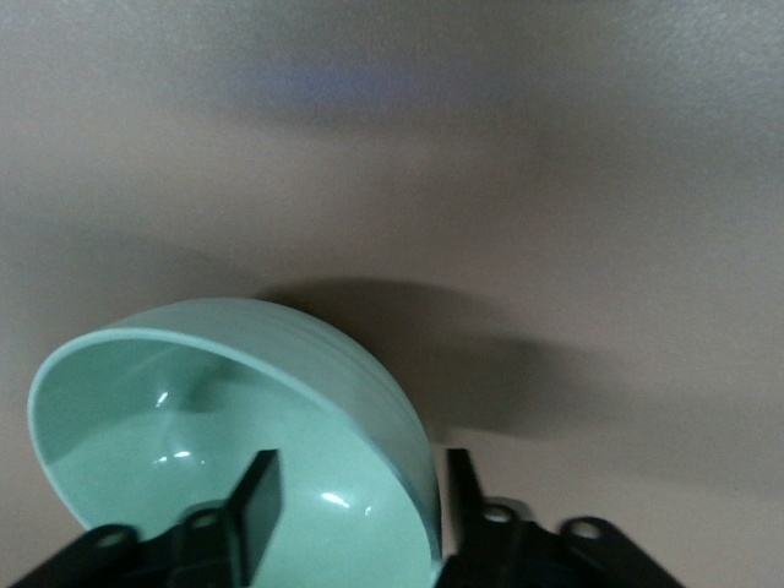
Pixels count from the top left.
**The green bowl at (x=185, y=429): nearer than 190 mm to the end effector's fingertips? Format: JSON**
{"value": true}

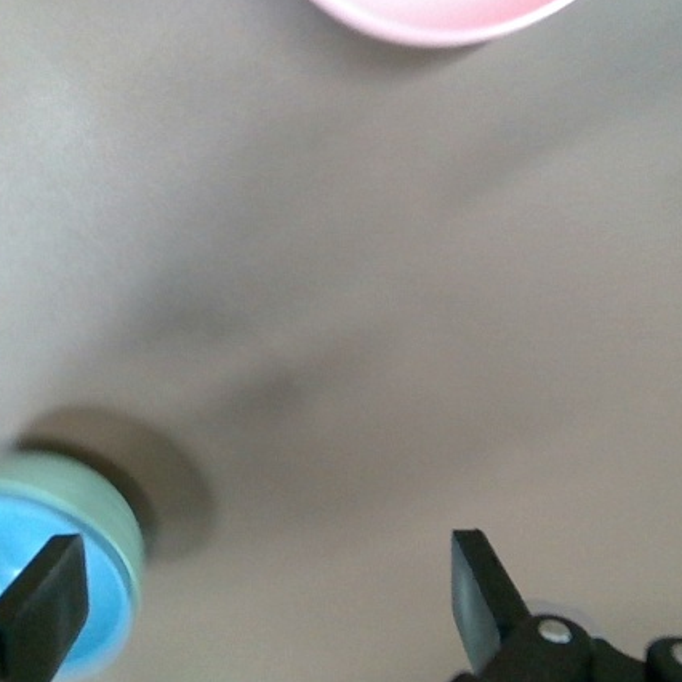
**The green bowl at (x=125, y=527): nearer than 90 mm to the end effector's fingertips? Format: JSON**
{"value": false}

